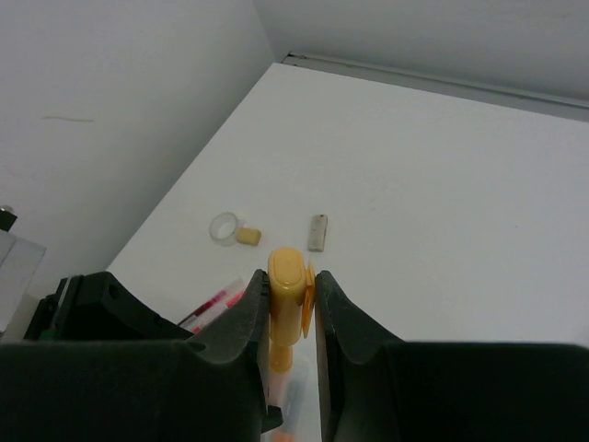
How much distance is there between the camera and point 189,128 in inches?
29.36

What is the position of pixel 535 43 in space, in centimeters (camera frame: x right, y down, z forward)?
(33.4, -25.4, 50.6)

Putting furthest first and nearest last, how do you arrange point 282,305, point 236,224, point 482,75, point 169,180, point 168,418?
point 169,180, point 482,75, point 236,224, point 282,305, point 168,418

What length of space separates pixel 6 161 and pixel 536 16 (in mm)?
762

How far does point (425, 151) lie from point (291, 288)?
18.02 inches

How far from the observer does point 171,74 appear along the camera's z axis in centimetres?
67.1

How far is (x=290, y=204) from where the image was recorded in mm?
554

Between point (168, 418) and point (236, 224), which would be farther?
point (236, 224)

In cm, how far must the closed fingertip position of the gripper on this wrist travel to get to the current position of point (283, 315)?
1.5

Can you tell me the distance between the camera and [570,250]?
40.5cm

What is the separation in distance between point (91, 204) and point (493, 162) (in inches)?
25.69

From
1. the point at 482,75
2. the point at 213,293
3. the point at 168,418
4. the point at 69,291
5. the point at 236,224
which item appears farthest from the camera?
the point at 482,75

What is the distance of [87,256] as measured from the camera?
2.191 feet

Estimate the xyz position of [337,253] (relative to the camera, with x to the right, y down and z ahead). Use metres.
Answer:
(0.052, 0.041, 0.490)

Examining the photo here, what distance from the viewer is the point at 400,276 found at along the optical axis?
0.449m

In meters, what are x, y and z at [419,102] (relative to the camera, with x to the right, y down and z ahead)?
(0.193, -0.194, 0.578)

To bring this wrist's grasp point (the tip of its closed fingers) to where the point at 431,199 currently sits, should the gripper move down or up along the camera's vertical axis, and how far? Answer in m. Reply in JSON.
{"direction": "up", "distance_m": 0.056}

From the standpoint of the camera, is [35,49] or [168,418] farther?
[35,49]

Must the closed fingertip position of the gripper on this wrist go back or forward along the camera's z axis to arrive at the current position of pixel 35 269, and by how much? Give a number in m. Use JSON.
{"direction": "back", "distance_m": 0.030}

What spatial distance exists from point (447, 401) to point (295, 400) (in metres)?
0.424

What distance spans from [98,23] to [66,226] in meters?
0.331

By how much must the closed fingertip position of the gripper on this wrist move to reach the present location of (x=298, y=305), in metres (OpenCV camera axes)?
(0.002, 0.008, -0.011)

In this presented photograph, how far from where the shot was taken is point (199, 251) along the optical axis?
56.0cm

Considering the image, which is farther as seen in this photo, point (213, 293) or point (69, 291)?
point (213, 293)

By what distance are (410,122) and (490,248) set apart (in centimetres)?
23.5

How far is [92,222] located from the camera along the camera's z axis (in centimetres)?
65.2

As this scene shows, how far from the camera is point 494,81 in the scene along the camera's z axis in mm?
585
